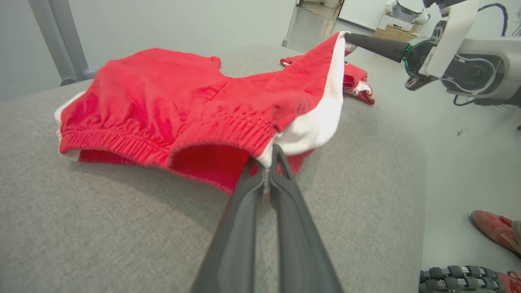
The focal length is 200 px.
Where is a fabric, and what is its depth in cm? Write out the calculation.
Location: (174, 117)
Endpoints: (57, 133), (341, 107)
Size in the image = √((341 - 57)² + (133 - 107)²) = 285 px
Physical size ≈ 26.2 cm
Depth = focal length × physical size / size in the image = 200 × 26.2 / 285 = 18.4 cm
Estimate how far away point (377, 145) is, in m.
0.304
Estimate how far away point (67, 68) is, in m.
0.470
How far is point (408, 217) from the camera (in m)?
0.227
